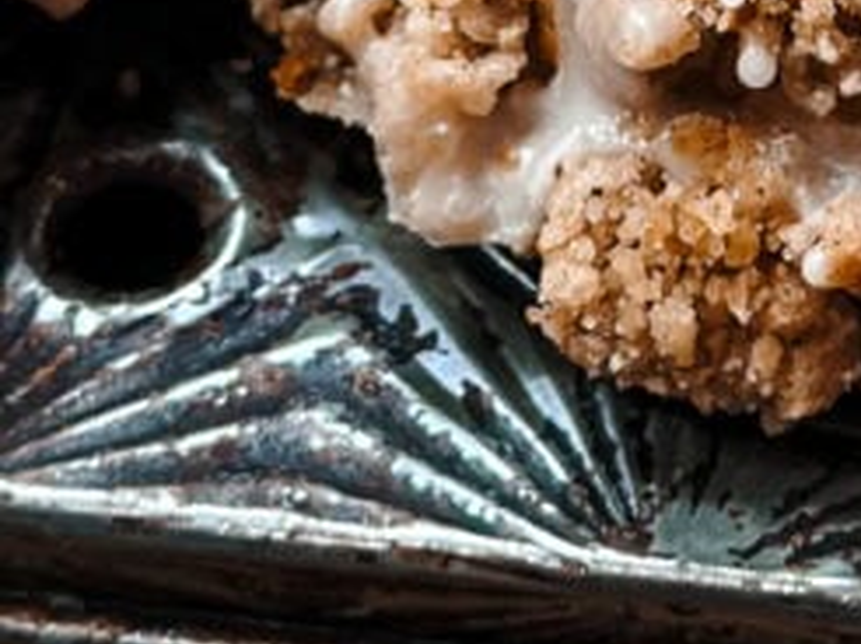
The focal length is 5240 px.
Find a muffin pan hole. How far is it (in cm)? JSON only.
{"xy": [131, 225], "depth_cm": 27.8}
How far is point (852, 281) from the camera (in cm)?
25.6
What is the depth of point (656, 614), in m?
0.262
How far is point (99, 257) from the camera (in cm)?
27.7
